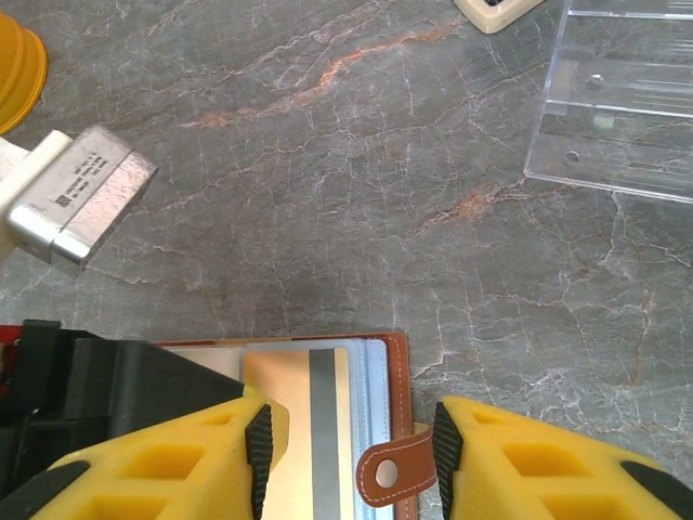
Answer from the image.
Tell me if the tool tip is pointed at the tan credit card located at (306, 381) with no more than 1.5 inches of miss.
No
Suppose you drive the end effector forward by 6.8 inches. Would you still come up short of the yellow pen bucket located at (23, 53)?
Yes
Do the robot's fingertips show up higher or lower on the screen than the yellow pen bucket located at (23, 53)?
Lower
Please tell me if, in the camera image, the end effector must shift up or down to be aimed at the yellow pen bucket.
Up
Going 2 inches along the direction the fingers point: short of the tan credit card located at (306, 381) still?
Yes
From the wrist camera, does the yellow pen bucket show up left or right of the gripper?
Left
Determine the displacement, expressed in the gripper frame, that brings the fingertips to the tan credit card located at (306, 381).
Left: 0.8 inches, down: 2.7 inches, forward: 3.4 inches
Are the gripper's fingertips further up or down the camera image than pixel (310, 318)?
Down
